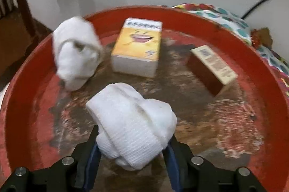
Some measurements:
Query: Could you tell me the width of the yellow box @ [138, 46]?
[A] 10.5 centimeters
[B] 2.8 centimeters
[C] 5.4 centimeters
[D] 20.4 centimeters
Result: C
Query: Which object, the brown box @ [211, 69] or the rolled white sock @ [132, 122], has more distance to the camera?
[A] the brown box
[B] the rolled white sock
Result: A
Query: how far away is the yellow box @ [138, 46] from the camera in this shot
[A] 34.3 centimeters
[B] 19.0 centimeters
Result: B
